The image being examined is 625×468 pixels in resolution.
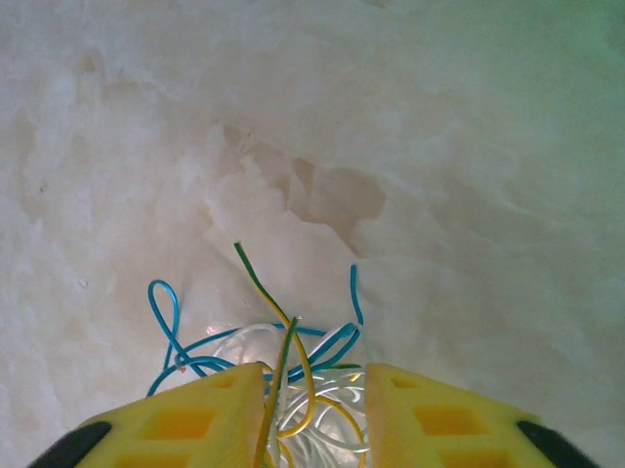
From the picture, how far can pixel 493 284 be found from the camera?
124mm

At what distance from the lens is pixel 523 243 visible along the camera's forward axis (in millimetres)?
122

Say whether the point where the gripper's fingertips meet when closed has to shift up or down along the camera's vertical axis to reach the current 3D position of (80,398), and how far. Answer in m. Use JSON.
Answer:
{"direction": "down", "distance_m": 0.039}

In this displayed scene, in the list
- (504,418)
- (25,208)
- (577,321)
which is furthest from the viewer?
(25,208)

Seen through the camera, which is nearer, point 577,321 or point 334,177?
point 577,321

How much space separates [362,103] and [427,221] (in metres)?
0.050

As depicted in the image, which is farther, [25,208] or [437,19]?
[25,208]

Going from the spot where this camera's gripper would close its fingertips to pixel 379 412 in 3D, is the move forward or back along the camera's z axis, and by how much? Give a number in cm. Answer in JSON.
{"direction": "back", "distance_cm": 1.7}

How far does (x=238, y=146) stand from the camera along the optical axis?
159 millimetres

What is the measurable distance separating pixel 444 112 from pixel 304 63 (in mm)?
59

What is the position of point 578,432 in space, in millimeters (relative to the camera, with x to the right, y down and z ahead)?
(79, 58, 113)

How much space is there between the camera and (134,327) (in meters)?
0.170

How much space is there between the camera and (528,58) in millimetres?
126

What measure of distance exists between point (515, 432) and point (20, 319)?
0.224m

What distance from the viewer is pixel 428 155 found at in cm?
13.4

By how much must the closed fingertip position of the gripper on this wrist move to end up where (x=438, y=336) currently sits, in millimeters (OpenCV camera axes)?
(42, -2, 35)

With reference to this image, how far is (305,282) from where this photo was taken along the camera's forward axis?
0.145m

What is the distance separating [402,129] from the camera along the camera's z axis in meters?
0.138

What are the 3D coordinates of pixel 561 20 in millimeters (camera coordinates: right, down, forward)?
(81, -71, 123)

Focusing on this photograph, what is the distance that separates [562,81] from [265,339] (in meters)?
0.136

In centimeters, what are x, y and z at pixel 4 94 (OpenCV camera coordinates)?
(-17.1, -8.0, 21.1)

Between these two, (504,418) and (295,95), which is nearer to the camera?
(504,418)

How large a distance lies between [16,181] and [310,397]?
193mm

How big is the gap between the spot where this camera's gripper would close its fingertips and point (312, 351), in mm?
49

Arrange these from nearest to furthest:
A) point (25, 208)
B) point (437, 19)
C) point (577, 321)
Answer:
point (577, 321) → point (437, 19) → point (25, 208)

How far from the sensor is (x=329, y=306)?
0.141 meters

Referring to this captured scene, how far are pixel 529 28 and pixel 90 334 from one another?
0.709ft
